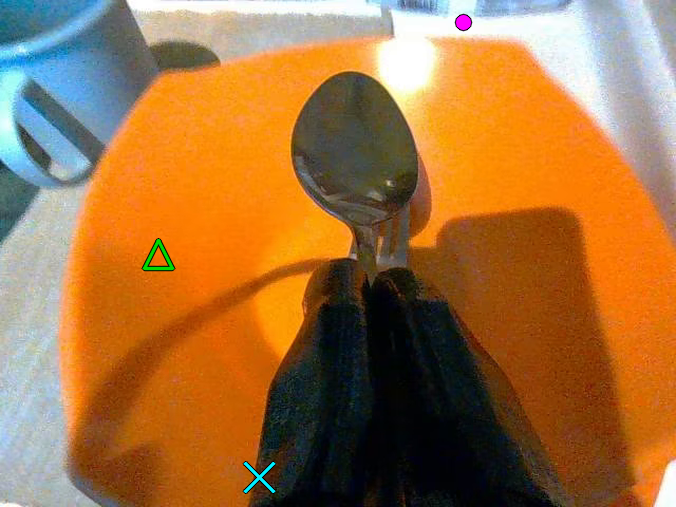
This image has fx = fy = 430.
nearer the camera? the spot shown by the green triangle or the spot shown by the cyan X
The spot shown by the cyan X
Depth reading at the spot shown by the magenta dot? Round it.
Around 26 cm
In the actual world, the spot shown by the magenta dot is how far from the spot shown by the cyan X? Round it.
Around 28 cm
